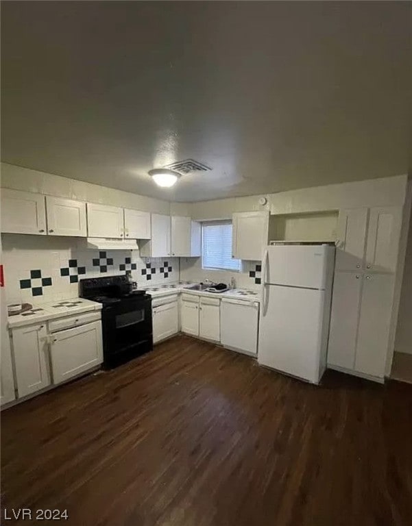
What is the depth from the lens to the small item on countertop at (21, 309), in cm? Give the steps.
Edge pixels: (7, 311), (32, 306)
True size across the line of sight: about 25.6 cm
Apparent size = sqrt((32 - 7)^2 + (311 - 306)^2) = 25 px
Focal length: about 240 px
Distance from the camera = focal length * true size / apparent size = 240 * 25.6 / 25 = 245.8 cm
